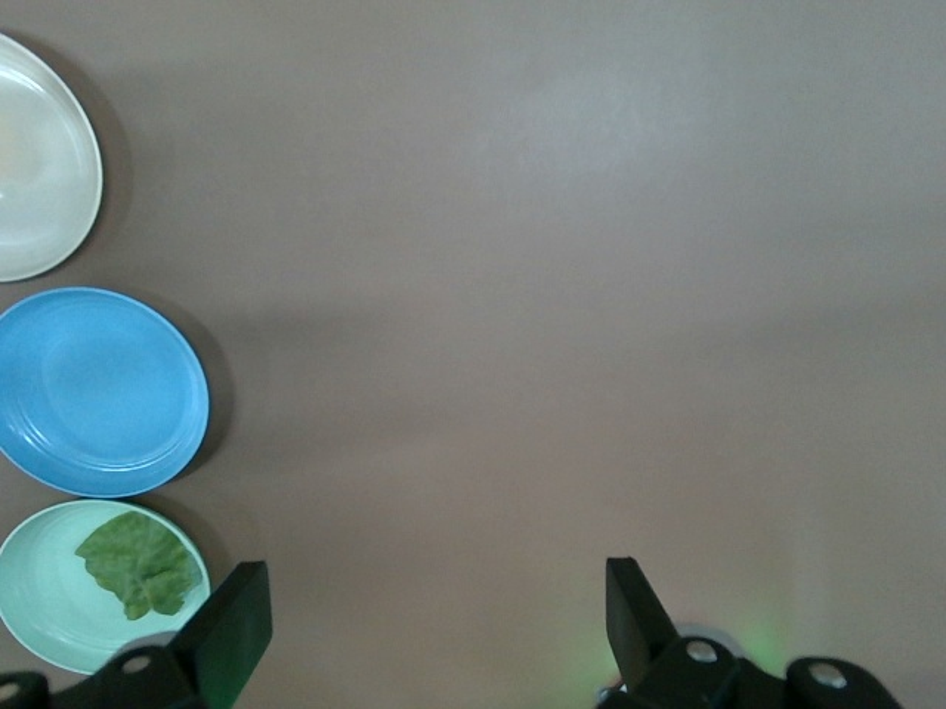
(1) Quick check: width of the lettuce seen at (141, 562), in millimeters? Just the number.
Solution: 111
